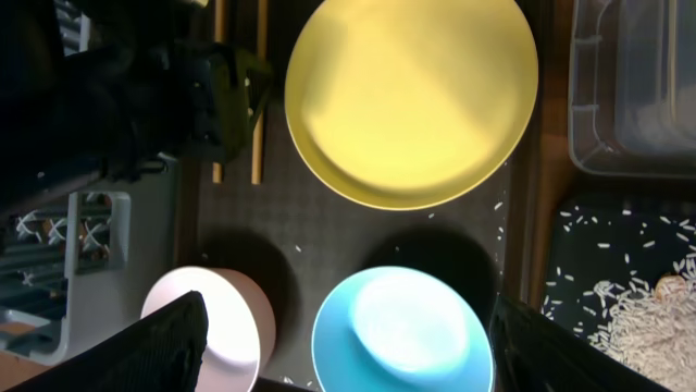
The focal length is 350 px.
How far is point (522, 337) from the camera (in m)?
0.08
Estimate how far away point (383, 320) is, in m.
0.28
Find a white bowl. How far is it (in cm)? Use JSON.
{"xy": [231, 290], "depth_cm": 27.2}
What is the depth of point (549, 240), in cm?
24.4
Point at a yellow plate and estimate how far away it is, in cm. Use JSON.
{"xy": [414, 70], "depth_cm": 27.4}
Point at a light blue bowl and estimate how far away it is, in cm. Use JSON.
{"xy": [351, 368], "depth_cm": 26.9}
